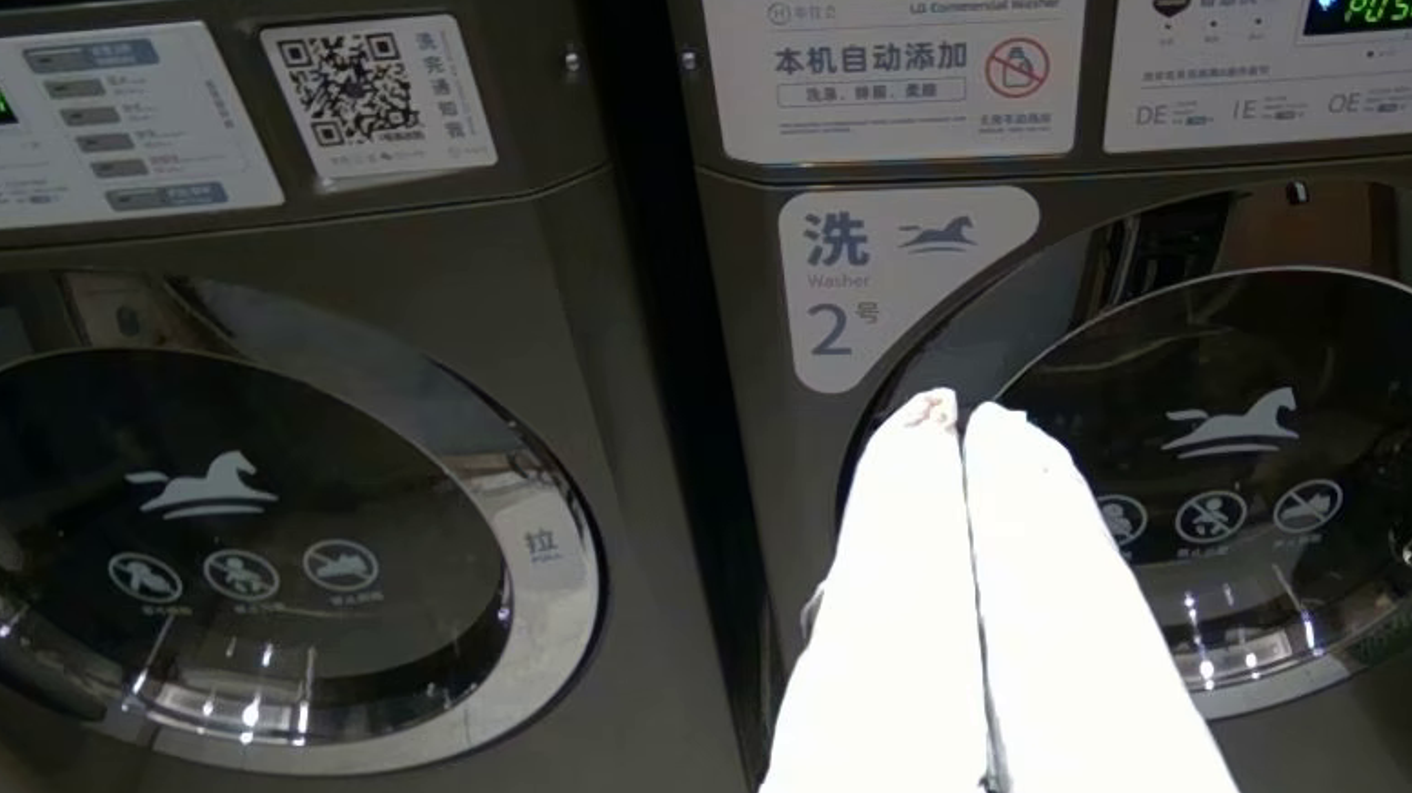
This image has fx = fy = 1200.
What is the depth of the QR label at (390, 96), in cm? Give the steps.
True span ≈ 9.9 cm
Edges: (287, 106), (475, 89)
Span in pixels = sqrt((475 - 287)^2 + (106 - 89)^2) = 189 px
Depth = focal length * true span / span in pixels = 1200 * 9.9 / 189 = 62.9 cm
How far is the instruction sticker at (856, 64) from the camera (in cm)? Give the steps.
True span ≈ 19.4 cm
Edges: (712, 68), (1079, 58)
Span in pixels = sqrt((1079 - 712)^2 + (68 - 58)^2) = 367 px
Depth = focal length * true span / span in pixels = 1200 * 19.4 / 367 = 63.4 cm
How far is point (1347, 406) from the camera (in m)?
0.846
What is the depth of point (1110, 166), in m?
0.675
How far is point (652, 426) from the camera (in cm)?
86.2
